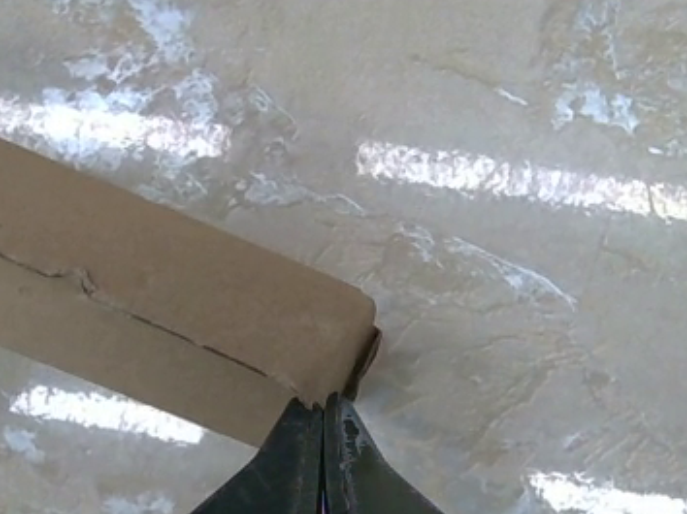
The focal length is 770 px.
Camera-to-spot at 43,194 range, in centimeters? Answer in JSON. Answer: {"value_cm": 15.5}
What's the distance to the spot at 540,334 from the camera position, in centimeters? Answer in JSON. Answer: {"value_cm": 27.5}
What's the 3D distance the spot at 540,334 to the spot at 171,103, in centimeters? Answer in JSON. Answer: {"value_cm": 16.0}
More than 10 cm between the camera and the spot at 503,419? Answer in JSON. Answer: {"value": true}
